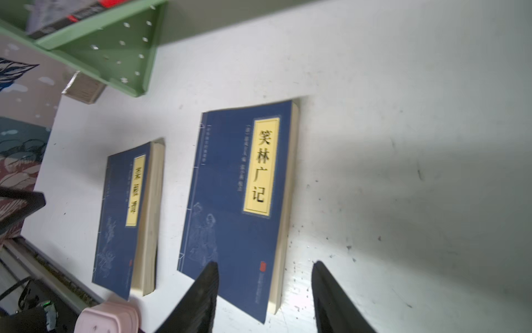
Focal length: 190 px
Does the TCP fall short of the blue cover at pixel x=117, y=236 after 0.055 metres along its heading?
Yes
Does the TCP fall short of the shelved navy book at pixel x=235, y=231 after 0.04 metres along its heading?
Yes
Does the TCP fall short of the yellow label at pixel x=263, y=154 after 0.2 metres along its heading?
No
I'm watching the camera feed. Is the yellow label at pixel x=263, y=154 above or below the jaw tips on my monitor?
Above
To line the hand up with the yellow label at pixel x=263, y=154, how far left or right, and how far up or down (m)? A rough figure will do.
Right by 0.00 metres, then up by 0.01 metres
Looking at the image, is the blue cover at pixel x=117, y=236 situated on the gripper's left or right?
Left
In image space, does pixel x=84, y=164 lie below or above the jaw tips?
Above
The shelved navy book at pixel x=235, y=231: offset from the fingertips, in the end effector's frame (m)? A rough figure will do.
Left by 0.03 metres, then down by 0.06 metres, then forward by 0.08 metres
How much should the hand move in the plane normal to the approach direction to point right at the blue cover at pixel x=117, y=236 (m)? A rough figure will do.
Left by 0.21 metres, then down by 0.12 metres
